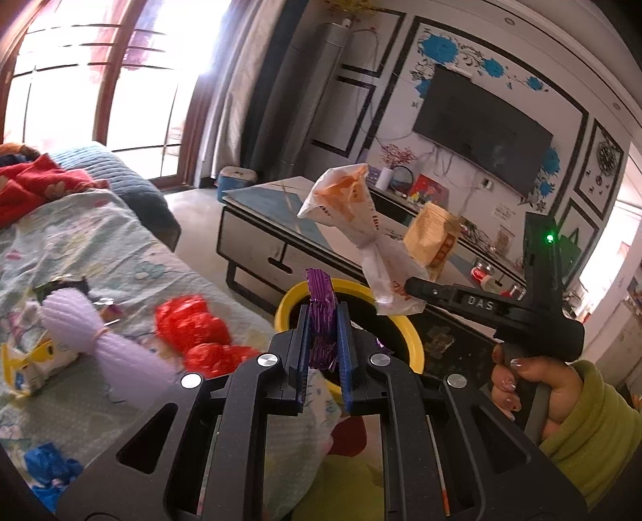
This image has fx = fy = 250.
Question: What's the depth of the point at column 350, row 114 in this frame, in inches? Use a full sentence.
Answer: The camera sees the point at column 350, row 114 at a depth of 84.6 inches.

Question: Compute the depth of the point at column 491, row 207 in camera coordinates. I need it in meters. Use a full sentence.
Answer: The distance from the camera to the point at column 491, row 207 is 1.859 meters.

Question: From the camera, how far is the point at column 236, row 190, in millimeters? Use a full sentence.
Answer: From where the picture was taken, the point at column 236, row 190 is about 958 millimeters away.

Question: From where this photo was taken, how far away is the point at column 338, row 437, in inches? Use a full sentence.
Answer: Seen from the camera, the point at column 338, row 437 lies at a depth of 17.4 inches.

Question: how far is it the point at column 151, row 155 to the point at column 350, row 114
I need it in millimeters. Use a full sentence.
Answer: A string stretched from the point at column 151, row 155 to the point at column 350, row 114 would measure 1848 millimeters.

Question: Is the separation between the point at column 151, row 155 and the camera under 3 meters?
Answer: Yes.

